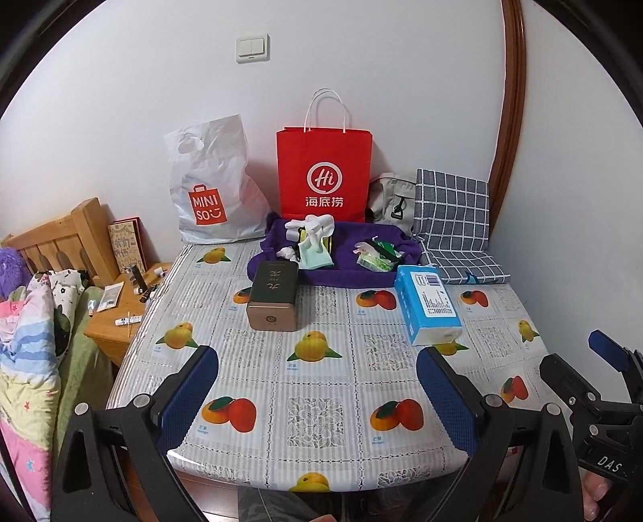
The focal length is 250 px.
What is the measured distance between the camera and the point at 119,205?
0.68 meters

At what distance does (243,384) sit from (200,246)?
417 mm

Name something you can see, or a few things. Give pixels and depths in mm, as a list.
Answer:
- purple cloth (354, 273): 493 mm
- checked cushion (454, 225): 593 mm
- white plastic bag (209, 185): 480 mm
- wooden nightstand (115, 314): 618 mm
- red paper bag (324, 177): 572 mm
- crumpled green-and-white packet (374, 259): 532 mm

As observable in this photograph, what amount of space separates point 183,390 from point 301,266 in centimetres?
47.7

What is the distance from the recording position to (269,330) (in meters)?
0.42

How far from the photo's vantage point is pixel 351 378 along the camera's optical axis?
0.36 meters

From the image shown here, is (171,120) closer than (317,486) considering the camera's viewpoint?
No

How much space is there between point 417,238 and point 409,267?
0.523 feet

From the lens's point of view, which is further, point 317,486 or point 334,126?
point 334,126

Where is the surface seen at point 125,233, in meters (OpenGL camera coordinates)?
(-0.719, 0.172, -0.708)

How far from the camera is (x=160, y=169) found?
623 mm

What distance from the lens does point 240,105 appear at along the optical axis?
0.53 metres

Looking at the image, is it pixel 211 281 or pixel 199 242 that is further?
pixel 199 242

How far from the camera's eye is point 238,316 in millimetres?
448

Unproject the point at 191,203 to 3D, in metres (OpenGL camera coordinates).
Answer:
(-0.302, 0.182, -0.519)

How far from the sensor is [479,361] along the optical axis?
1.215ft

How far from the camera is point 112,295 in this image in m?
0.68

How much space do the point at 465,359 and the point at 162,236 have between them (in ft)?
3.25
